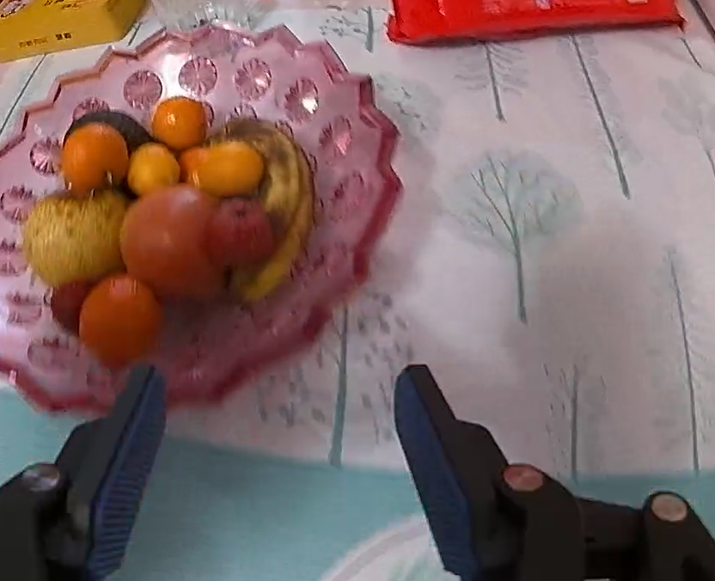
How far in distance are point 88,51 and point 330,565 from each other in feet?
1.646

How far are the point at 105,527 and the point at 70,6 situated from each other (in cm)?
51.8

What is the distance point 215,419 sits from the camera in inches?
10.89

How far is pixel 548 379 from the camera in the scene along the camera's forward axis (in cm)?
27.7

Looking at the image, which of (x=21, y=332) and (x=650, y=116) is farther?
(x=650, y=116)

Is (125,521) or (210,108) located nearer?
(125,521)

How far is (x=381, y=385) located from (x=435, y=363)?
0.032 meters

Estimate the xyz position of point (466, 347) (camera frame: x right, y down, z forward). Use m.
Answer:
(0.061, 0.032, 0.289)

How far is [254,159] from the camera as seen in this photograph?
27.9cm

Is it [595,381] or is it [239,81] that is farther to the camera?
[239,81]

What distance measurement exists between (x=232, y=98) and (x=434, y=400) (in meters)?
0.299

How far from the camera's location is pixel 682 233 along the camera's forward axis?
1.018ft

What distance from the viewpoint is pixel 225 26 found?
0.326 metres

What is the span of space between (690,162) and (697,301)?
11.7 centimetres

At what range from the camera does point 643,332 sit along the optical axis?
28.4cm

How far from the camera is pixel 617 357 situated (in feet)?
0.916

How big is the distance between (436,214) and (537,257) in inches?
2.73

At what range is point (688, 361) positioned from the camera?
27.3 centimetres

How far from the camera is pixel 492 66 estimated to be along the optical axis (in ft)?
1.268

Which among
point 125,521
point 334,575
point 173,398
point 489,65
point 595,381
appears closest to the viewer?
point 125,521

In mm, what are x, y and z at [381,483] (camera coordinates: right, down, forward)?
(14, 99, 258)

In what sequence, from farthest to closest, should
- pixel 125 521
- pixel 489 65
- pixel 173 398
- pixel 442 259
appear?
pixel 489 65 > pixel 442 259 > pixel 173 398 > pixel 125 521

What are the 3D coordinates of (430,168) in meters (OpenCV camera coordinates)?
(0.050, -0.080, 0.344)
